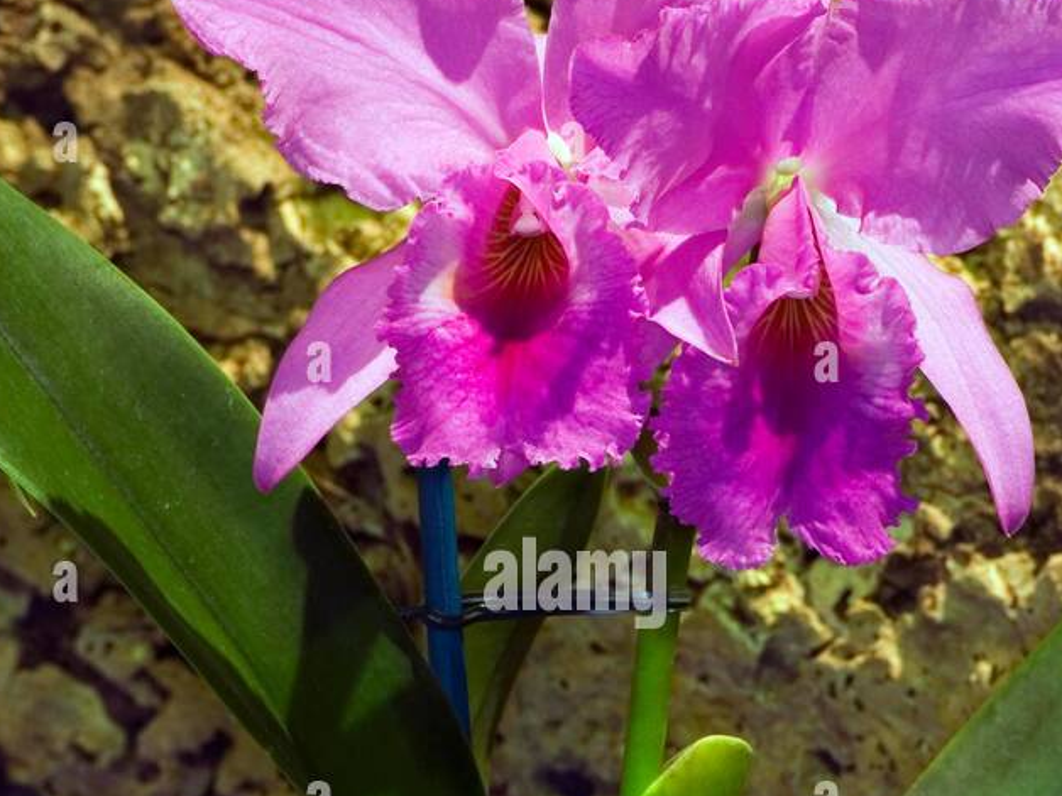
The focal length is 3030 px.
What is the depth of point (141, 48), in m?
0.760
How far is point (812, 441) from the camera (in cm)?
58.7
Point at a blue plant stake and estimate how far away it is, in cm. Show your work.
Pixel: (443, 585)
Endpoints: (432, 468), (465, 734)
Size in pixels = √((465 − 432)² + (734 − 468)²) = 268 px
Actual size ≈ 5.8 cm
Distance from the camera = focal length × actual size / size in pixels = 3030 × 5.8 / 268 = 65.6 cm
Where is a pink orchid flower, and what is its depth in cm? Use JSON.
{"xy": [479, 151], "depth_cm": 60.8}
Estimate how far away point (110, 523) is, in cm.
63.8
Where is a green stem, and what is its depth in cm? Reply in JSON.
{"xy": [653, 673], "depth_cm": 63.9}
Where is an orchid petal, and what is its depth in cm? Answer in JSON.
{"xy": [369, 38], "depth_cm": 60.1}
